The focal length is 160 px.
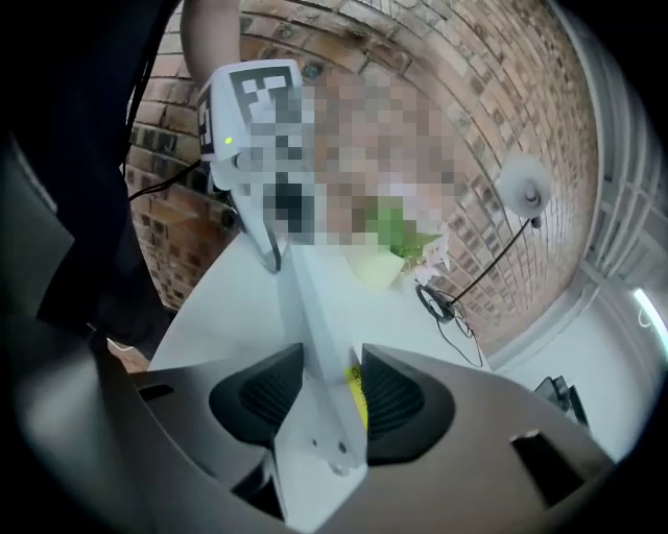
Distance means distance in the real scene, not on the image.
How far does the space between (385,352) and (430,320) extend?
1.087 ft

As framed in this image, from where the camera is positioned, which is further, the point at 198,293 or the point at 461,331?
the point at 461,331

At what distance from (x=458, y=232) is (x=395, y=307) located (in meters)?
0.330

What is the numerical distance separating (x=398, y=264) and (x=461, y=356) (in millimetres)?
311

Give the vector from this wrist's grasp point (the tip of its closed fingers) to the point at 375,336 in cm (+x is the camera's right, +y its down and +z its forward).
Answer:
(6.7, 4.7, 9.9)

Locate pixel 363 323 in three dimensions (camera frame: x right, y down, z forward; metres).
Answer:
(0.045, 0.083, 0.214)

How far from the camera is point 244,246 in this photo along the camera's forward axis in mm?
194

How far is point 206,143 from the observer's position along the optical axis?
3.05 inches

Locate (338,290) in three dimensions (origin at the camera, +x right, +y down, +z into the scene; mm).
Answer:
(10, 39, 240)

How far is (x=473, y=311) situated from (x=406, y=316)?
78.5 cm

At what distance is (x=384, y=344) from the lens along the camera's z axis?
20.2 centimetres

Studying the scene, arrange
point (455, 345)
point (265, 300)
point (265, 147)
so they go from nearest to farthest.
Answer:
point (265, 147) < point (265, 300) < point (455, 345)

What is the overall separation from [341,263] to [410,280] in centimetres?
28.9

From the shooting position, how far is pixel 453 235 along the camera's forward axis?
15.73 inches

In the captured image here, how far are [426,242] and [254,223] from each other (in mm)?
244

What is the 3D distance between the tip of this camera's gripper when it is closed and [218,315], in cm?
9.3

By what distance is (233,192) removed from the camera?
4.56 inches

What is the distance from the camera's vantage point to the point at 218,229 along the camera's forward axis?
34.7 cm

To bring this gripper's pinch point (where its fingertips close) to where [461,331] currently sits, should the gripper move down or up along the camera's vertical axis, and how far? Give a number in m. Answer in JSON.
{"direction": "down", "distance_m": 0.168}

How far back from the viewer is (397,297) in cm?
32.9

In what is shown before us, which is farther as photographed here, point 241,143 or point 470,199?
point 470,199

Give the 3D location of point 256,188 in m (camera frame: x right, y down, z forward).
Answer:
(-0.070, -0.071, 0.128)

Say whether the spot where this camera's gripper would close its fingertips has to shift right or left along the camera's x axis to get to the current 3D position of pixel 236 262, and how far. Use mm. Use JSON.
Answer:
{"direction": "left", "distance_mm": 106}

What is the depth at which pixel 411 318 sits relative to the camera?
0.978ft

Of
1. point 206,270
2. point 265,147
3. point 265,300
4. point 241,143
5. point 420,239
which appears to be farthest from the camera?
point 206,270

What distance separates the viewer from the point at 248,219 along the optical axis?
0.133 metres
